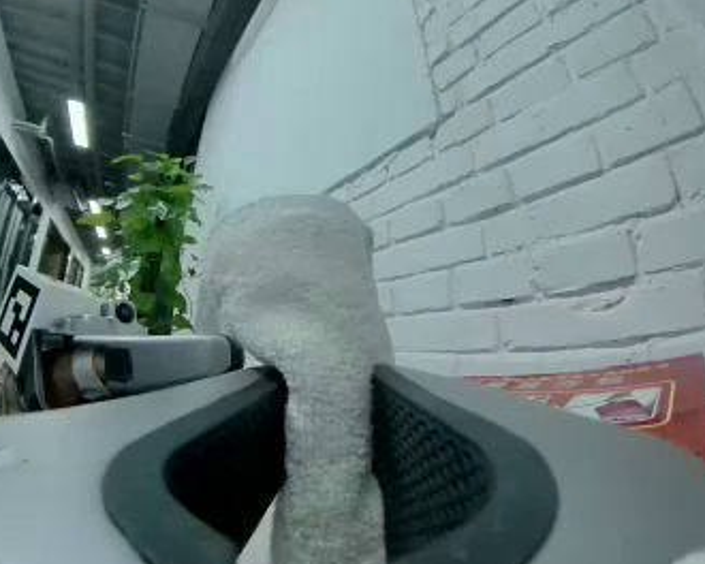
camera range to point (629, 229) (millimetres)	283
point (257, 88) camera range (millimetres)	1436
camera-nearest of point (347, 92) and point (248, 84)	point (347, 92)
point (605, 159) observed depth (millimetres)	296
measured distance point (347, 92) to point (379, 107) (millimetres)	171
